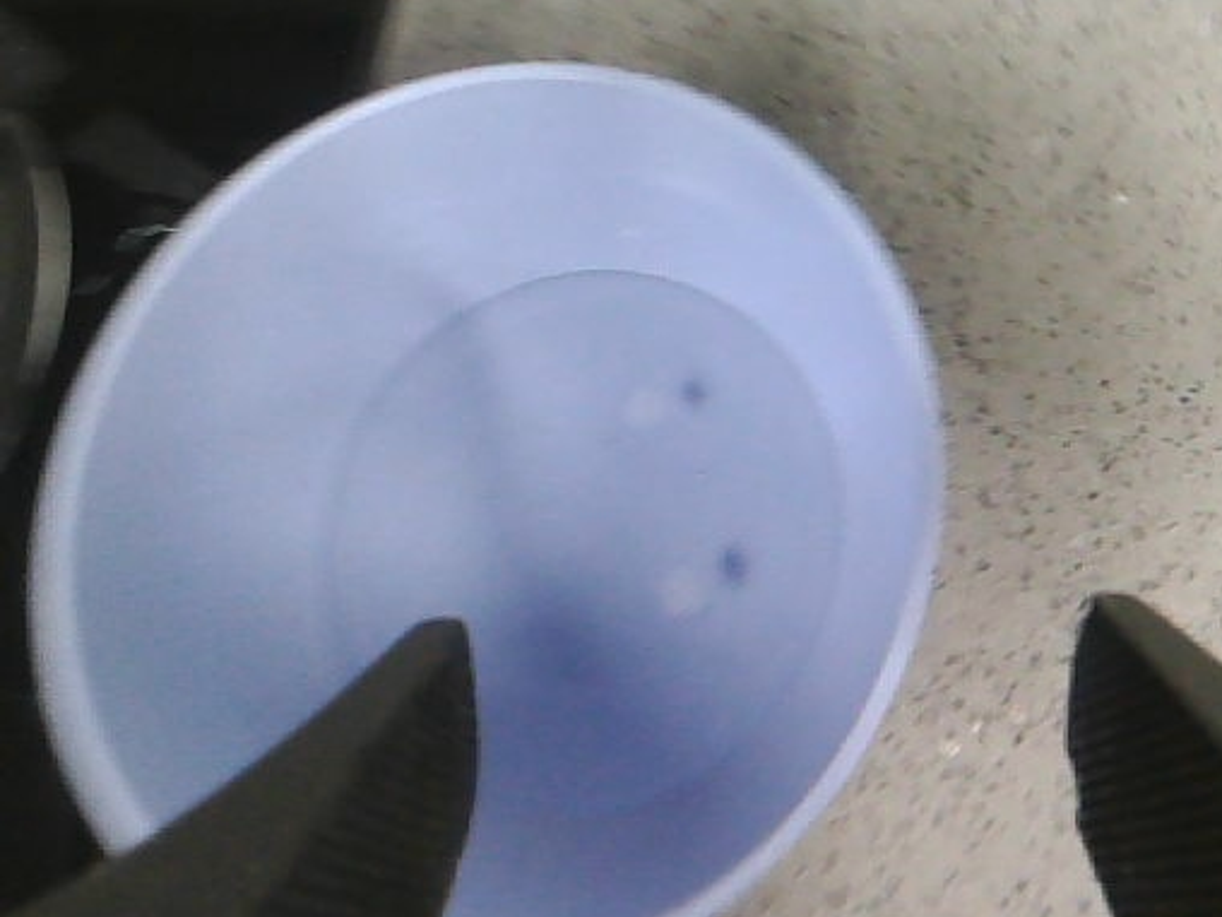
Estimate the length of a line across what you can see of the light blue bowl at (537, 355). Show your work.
True size ≈ 14.7 cm
Edge pixels: (92, 355), (906, 657)
Apparent size = √((906 − 92)² + (657 − 355)²) = 868 px
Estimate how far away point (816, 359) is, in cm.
21.8
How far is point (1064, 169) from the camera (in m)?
0.269
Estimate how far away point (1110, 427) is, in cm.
25.2
